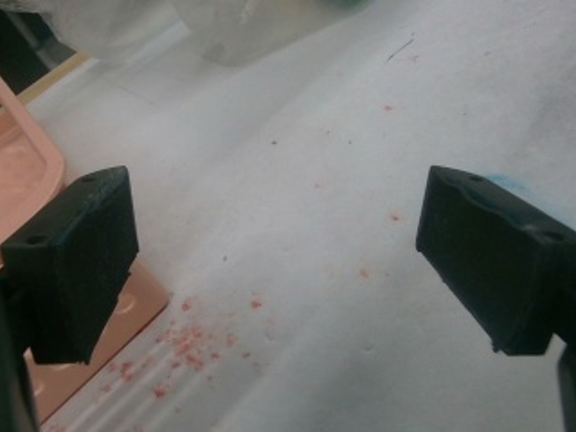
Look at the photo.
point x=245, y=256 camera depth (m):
0.18
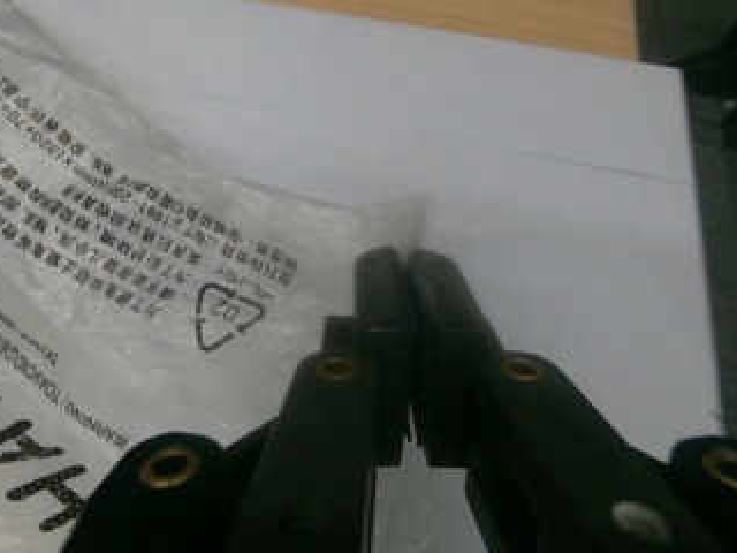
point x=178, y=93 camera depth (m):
0.17
